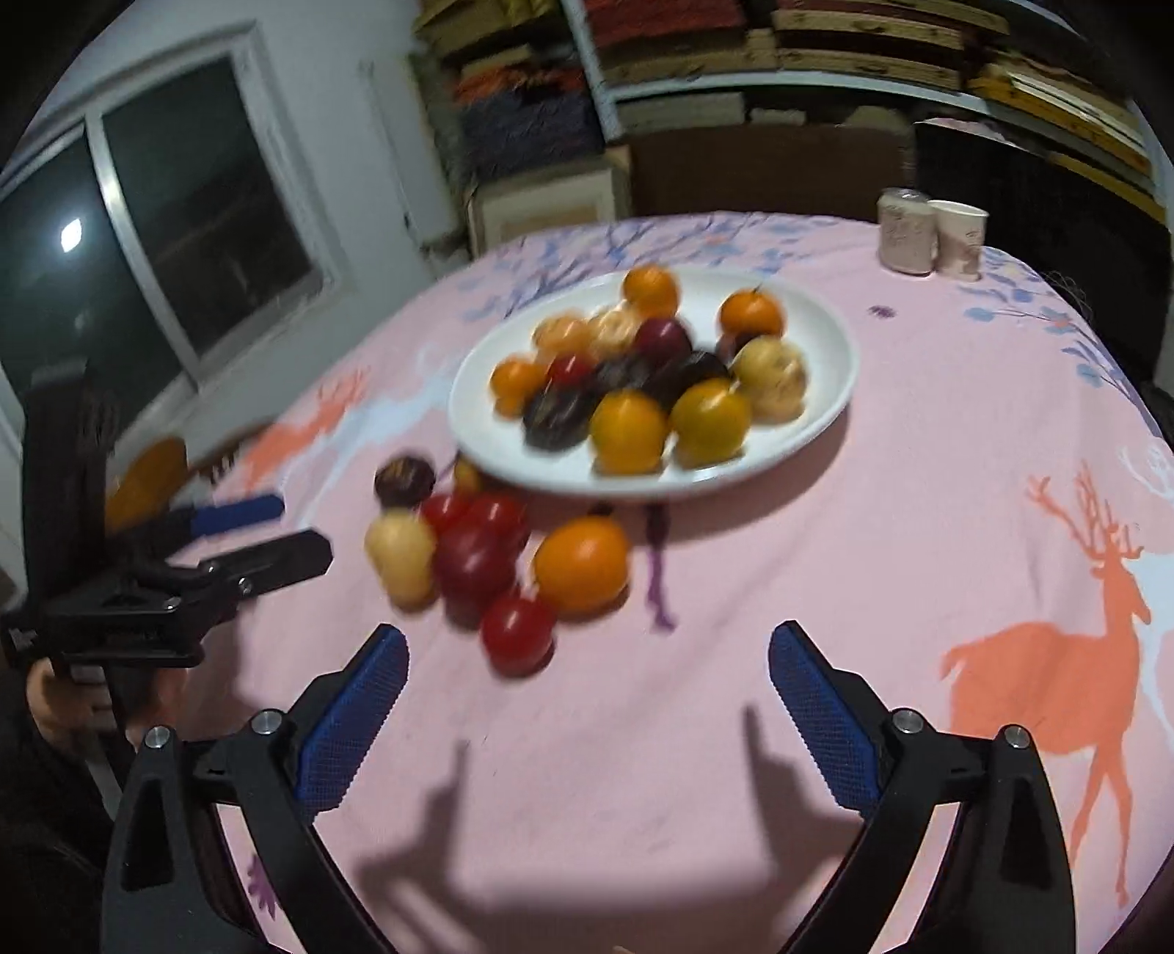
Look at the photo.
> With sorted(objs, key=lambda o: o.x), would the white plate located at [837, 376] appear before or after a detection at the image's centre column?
After
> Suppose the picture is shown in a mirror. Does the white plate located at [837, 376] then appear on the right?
No
